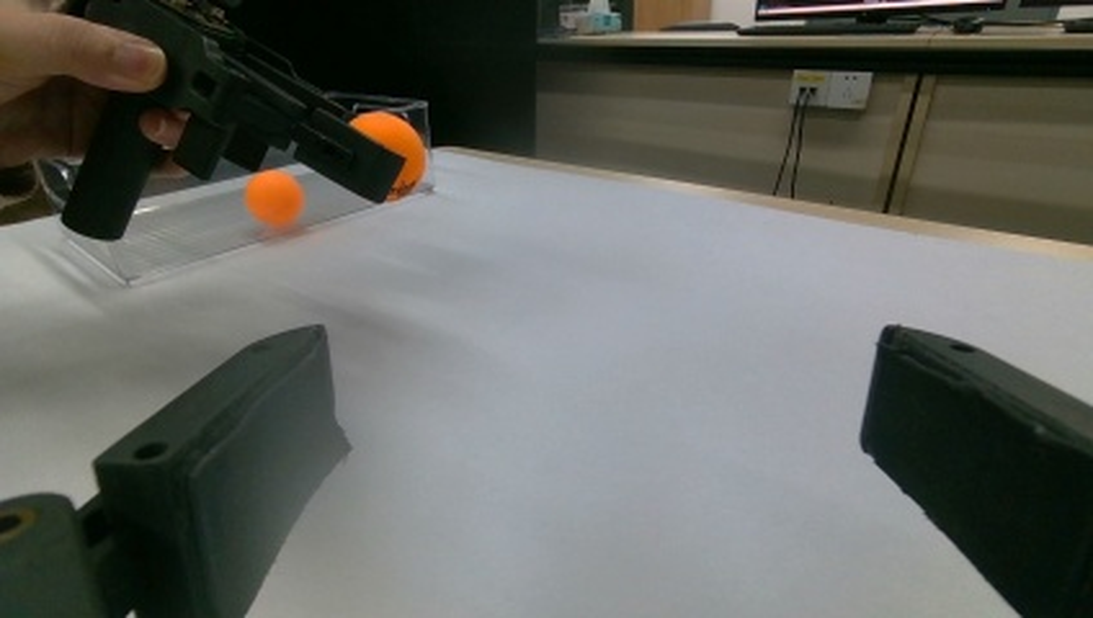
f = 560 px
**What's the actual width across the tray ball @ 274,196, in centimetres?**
Approx. 3.7 cm

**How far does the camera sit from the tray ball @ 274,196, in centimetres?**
Approx. 38.8 cm

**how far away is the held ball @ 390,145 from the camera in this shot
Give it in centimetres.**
Approx. 24.4 cm

